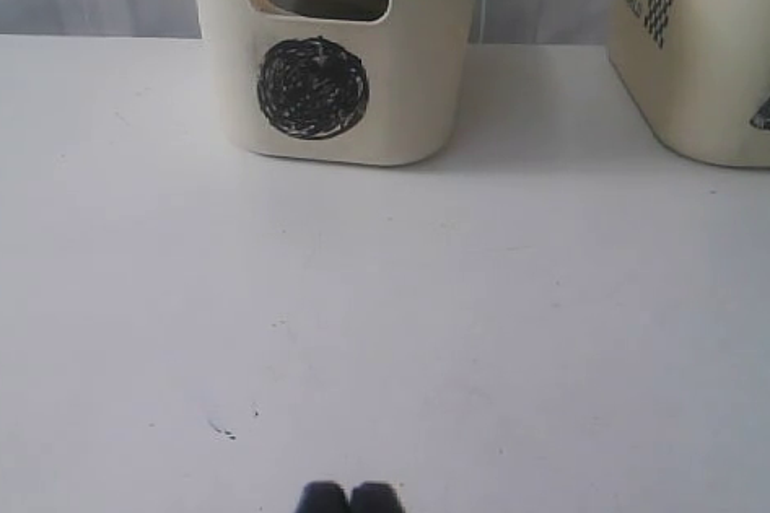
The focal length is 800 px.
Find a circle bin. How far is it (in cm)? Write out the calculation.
Pixel: (337, 65)
Edges: (214, 68), (461, 68)
Span in the image = 461 - 214 = 247 px
Real span ≈ 14.7 cm
Distance = focal length · real span / span in the image = 800 · 14.7 / 247 = 47.6 cm
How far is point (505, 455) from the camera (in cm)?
32.1
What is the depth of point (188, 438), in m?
0.32
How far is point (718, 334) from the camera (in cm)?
38.5
